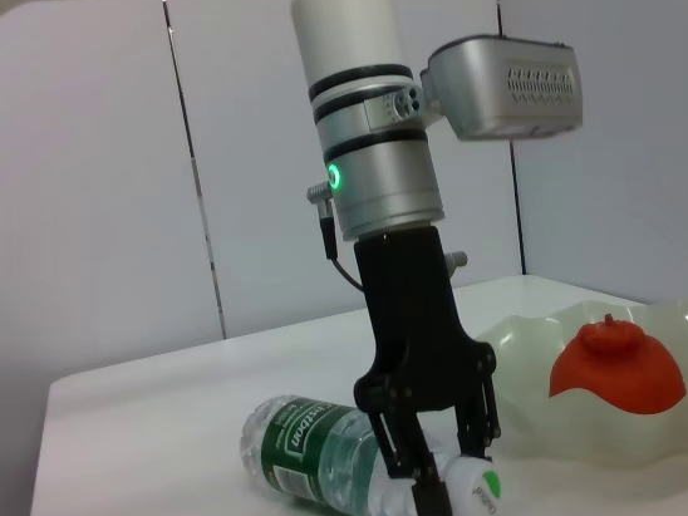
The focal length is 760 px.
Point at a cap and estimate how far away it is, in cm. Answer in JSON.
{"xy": [472, 478], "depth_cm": 38.7}
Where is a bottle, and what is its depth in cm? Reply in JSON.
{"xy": [310, 450], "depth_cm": 43.6}
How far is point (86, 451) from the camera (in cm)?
61.1
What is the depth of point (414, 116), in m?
0.37
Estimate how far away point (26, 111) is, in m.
0.81
